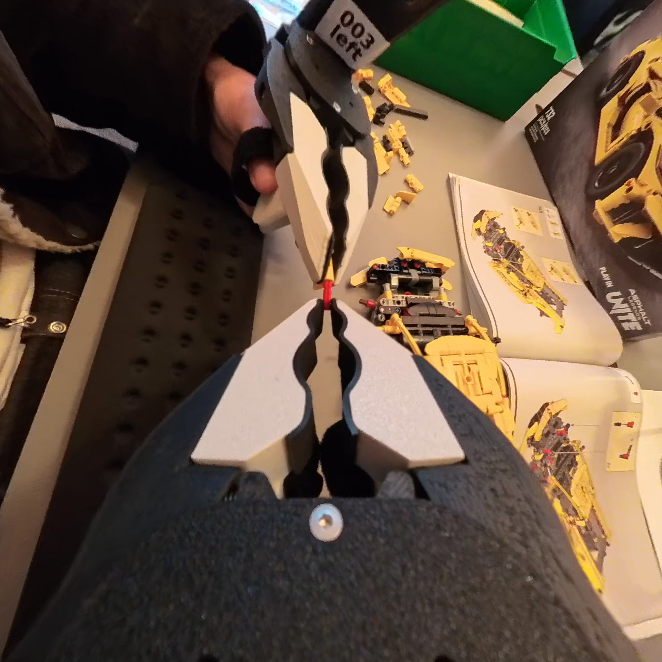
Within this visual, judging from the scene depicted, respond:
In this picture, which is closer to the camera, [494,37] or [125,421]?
[125,421]

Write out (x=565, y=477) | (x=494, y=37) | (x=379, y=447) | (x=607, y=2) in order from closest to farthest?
(x=379, y=447), (x=565, y=477), (x=494, y=37), (x=607, y=2)

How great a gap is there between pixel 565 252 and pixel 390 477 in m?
0.50

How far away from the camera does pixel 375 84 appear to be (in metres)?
0.41

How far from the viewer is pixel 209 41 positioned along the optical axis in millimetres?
174

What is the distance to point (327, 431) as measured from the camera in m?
0.24

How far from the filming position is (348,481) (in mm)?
224

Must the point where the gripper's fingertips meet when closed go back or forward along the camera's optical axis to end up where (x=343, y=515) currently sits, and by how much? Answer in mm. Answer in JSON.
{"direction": "back", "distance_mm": 101}

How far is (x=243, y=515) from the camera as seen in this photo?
51mm

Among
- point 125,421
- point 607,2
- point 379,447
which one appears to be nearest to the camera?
point 379,447

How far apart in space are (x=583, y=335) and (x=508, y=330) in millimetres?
109

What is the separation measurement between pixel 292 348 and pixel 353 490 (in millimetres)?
180

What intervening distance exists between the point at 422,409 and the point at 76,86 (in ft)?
1.06

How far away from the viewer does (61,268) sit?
24.1 centimetres

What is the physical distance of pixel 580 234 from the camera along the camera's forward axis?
40.8cm

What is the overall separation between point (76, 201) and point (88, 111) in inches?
3.05

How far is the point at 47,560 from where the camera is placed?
0.495 feet

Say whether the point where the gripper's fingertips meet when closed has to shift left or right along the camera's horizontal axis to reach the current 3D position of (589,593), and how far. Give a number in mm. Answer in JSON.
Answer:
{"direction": "right", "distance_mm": 42}

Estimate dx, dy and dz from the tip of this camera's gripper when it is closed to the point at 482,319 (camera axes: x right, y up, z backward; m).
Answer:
(0.169, -0.002, -0.155)

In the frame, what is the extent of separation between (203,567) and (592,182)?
1.895 feet

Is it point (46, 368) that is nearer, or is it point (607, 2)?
point (46, 368)

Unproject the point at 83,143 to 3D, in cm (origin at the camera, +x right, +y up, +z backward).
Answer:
(-21.7, 16.4, -24.3)

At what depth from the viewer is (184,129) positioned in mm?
206

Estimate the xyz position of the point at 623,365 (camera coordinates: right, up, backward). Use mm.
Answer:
(391, -46, -371)

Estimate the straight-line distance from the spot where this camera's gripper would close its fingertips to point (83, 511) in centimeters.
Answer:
18.6

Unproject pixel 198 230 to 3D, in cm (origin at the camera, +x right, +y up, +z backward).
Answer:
(-11.2, 8.5, -23.5)
